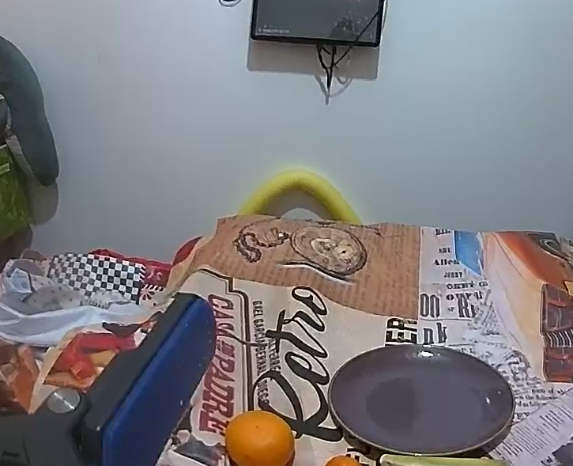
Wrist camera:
how far away is the newspaper-print cloth at (x=291, y=328) from the empty dark purple plate at (x=421, y=399)
Measure in centimeters. Just the number.
19.4
Let me know how far beyond the empty dark purple plate at (x=421, y=399) the newspaper-print cloth at (x=291, y=328) sits along the viewing direction. Measure in centimeters. Just the number.
12.7
Compare the depth of pixel (x=382, y=107) and pixel (x=530, y=288); which is closer to the camera?
pixel (x=530, y=288)
